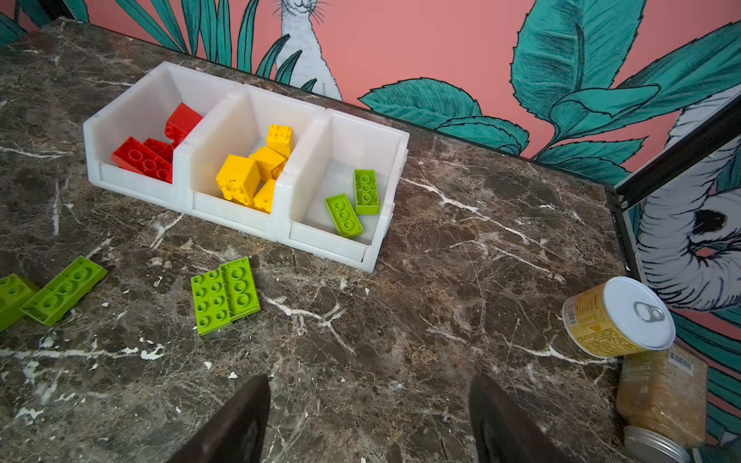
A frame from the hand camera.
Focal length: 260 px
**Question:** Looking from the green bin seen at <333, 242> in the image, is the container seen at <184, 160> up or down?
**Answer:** up

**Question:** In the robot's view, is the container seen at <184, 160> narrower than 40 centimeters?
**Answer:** yes

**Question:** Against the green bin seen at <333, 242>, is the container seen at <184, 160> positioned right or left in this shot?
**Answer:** left

